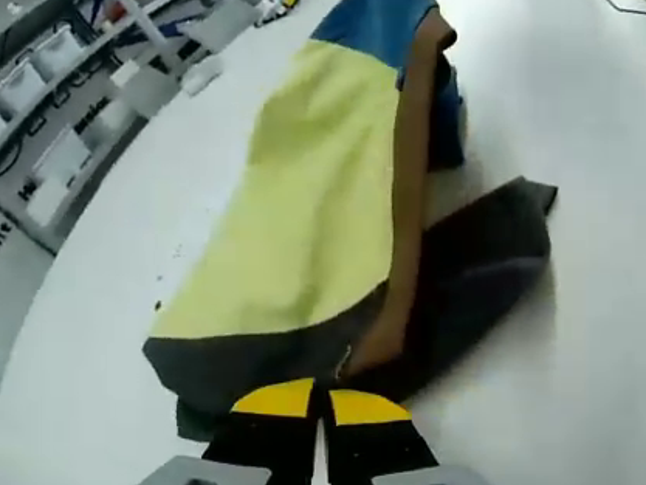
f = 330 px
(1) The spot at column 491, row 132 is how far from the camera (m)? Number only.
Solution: 0.207
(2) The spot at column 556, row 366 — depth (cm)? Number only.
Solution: 11.2
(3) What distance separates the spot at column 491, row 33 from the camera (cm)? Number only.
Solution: 29.1
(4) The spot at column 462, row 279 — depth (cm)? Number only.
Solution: 13.7
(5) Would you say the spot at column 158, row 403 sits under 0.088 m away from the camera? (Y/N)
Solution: N.
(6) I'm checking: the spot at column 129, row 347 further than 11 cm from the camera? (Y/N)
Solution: Y.
